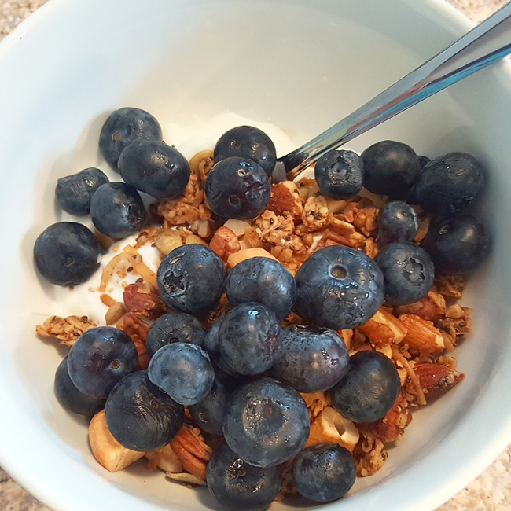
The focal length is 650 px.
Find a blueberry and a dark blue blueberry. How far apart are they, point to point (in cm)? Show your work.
Blueberry: at (266, 423), depth ≈ 12.4 cm
Dark blue blueberry: at (339, 288), depth ≈ 13.5 cm
Offset across the image ≈ 2.9 cm
Depth offset = 13.5 − 12.4 = 1.1 cm
Distance = √(offset across the image² + depth offset²) = √(2.9² + 1.1²) = 3.1 cm
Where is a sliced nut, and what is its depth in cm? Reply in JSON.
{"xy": [108, 446], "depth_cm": 13.7}
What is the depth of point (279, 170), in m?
0.172
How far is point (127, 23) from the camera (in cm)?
15.8
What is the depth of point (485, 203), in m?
0.149
